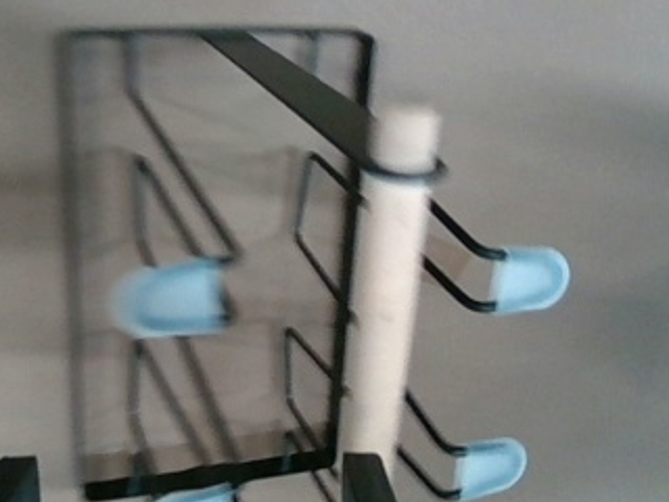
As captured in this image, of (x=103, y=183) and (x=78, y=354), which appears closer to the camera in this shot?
(x=103, y=183)

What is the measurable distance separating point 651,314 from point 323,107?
0.36m

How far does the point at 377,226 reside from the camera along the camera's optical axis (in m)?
0.17

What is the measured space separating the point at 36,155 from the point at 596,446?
37.9cm

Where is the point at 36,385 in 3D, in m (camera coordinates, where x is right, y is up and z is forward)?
(-0.139, -0.063, 0.370)

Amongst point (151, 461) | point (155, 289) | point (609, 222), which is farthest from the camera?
point (609, 222)

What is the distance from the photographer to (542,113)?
409 mm

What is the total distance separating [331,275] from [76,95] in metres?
0.15

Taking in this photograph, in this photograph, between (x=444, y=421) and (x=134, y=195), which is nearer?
(x=134, y=195)

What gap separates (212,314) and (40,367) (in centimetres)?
13.6

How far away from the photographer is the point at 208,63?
13.25 inches

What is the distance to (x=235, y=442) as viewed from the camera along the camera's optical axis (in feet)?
1.39

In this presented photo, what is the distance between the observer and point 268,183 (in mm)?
370

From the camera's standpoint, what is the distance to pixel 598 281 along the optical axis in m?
0.47

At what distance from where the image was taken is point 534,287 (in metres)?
0.23

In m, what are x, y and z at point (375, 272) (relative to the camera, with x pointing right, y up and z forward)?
(0.008, -0.004, 0.173)

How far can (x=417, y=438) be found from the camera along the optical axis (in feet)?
1.54

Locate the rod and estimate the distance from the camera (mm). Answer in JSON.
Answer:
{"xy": [381, 302], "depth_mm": 175}
